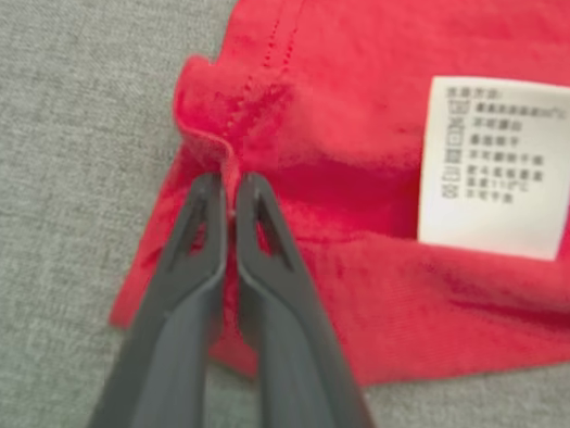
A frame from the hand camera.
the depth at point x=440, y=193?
Along the camera's viewing axis, point x=440, y=193 is 11 centimetres out.
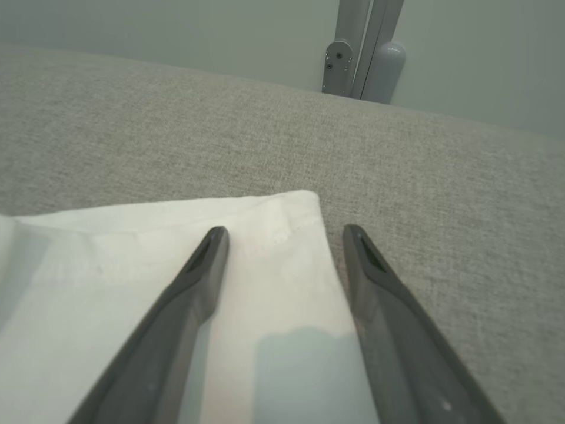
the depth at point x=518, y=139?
Along the camera's viewing axis, point x=518, y=139 is 17 centimetres out.
